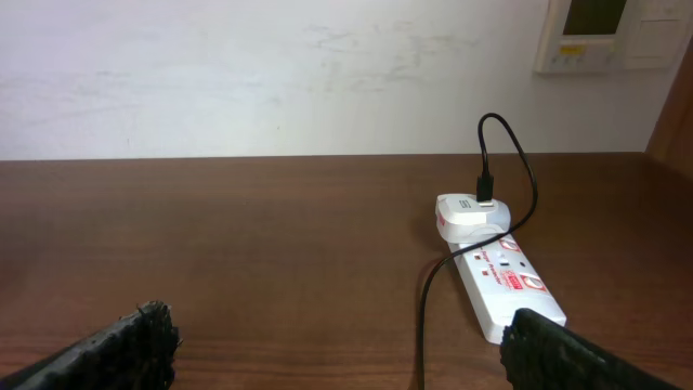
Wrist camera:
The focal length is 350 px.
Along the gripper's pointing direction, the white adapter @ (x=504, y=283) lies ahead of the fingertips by 17.7 centimetres.
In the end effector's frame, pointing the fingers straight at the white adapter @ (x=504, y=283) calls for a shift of 14.0 centimetres to the right and 12.9 centimetres down.
